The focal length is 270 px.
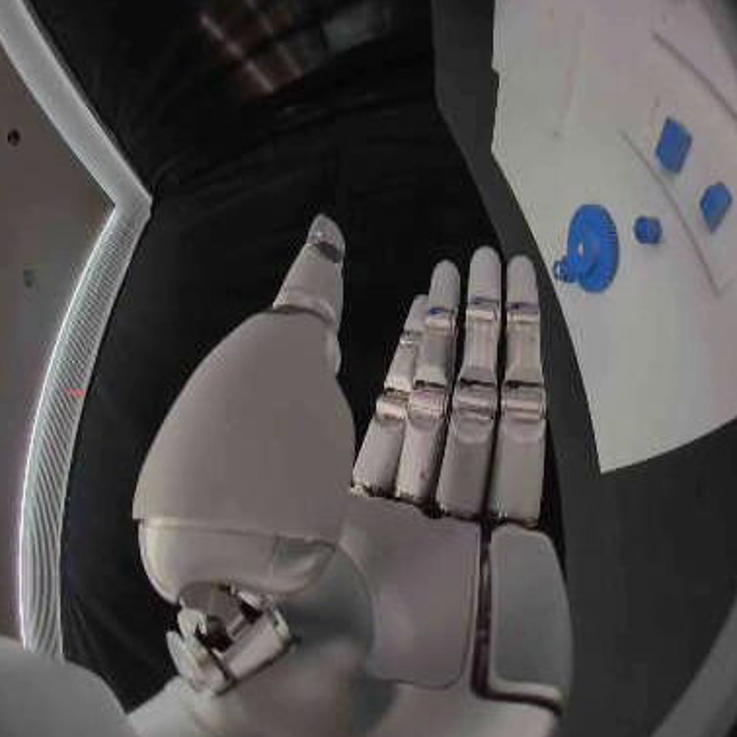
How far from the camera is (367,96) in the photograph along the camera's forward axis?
1002 mm

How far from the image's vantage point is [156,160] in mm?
1022

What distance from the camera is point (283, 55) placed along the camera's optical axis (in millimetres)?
790

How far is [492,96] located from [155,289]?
4.746 ft

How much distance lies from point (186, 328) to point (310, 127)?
3.249ft

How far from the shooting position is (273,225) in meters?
0.986

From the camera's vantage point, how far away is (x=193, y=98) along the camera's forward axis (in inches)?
32.67

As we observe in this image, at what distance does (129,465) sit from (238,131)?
4.588 ft

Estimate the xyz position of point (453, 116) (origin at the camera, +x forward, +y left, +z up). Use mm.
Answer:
(472, -203, 443)

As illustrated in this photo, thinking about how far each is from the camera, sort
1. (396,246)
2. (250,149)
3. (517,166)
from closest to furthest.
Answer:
(517,166) → (396,246) → (250,149)

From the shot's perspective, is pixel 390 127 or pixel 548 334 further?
pixel 390 127

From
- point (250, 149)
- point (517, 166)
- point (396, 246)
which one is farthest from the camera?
point (250, 149)

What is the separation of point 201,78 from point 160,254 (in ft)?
2.481

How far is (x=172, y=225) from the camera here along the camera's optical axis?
1.112 metres

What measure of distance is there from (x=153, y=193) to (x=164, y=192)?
0.272 ft

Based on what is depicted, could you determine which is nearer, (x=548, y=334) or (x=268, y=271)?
(x=548, y=334)

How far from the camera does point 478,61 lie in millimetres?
274

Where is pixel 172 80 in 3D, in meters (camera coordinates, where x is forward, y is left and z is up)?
(0.719, 0.897, 1.076)

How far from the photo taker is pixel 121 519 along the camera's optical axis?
2.494 feet

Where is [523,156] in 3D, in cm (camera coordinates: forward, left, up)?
(25.1, -19.4, 19.8)

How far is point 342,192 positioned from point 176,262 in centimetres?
85.4

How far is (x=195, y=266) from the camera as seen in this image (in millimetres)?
1006
